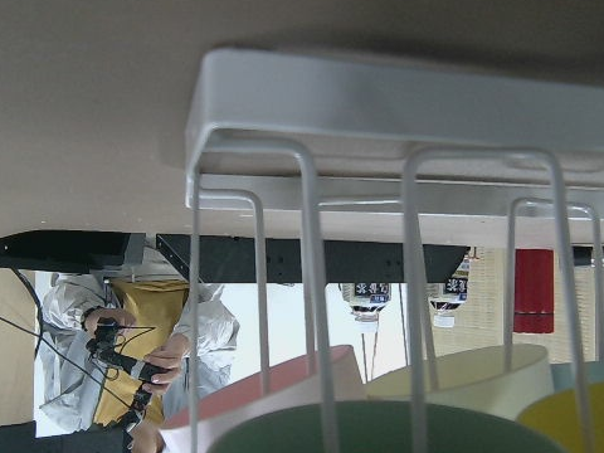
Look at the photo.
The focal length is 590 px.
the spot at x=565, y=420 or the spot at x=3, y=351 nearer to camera The spot at x=565, y=420
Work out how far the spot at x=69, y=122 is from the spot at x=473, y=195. Around 167 mm
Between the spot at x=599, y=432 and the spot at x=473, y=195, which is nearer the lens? The spot at x=599, y=432
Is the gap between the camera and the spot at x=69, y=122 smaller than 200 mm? Yes
